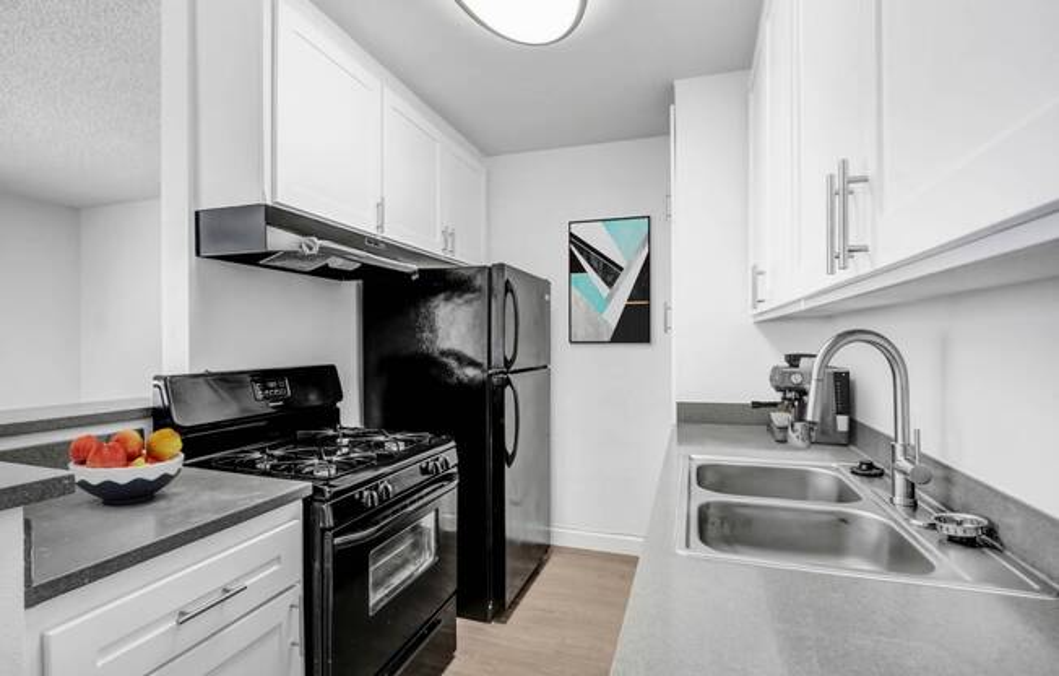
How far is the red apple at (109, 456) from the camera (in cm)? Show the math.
Edges: (86, 461), (128, 460)
True span ≈ 9.8 cm
Span in pixels = √((128 − 86)² + (461 − 460)²) = 42 px
Focal length ≈ 520 px
Distance from the camera = focal length × true span / span in pixels = 520 × 9.8 / 42 = 121.3 cm
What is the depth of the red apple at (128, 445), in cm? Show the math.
Edges: (120, 430), (140, 457)
True span ≈ 8.0 cm
Span in pixels = √((140 − 120)² + (457 − 430)²) = 34 px
Distance from the camera = focal length × true span / span in pixels = 520 × 8.0 / 34 = 122.4 cm
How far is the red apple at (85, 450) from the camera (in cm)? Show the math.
Edges: (93, 434), (73, 463)
True span ≈ 8.4 cm
Span in pixels = √((93 − 73)² + (463 − 434)²) = 35 px
Distance from the camera = focal length × true span / span in pixels = 520 × 8.4 / 35 = 124.8 cm
